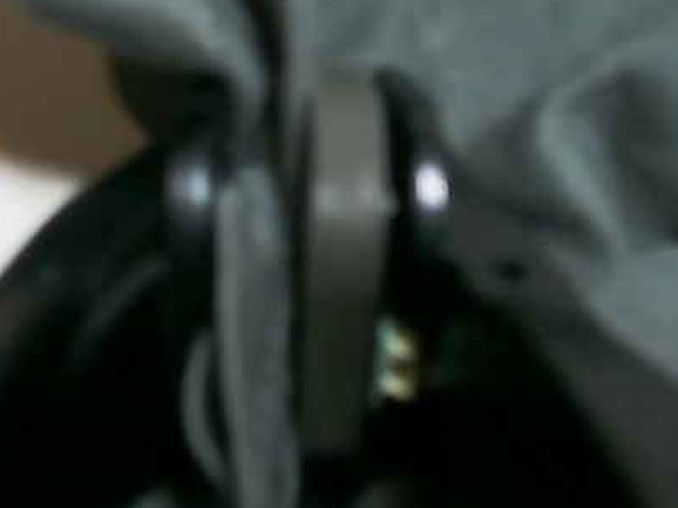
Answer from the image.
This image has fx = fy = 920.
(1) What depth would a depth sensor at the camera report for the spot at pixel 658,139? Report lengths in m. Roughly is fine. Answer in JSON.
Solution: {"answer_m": 0.12}
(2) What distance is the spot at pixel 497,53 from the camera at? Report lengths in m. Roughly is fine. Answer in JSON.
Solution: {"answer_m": 0.12}
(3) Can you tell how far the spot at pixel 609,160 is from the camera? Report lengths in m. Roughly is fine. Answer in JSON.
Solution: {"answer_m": 0.12}
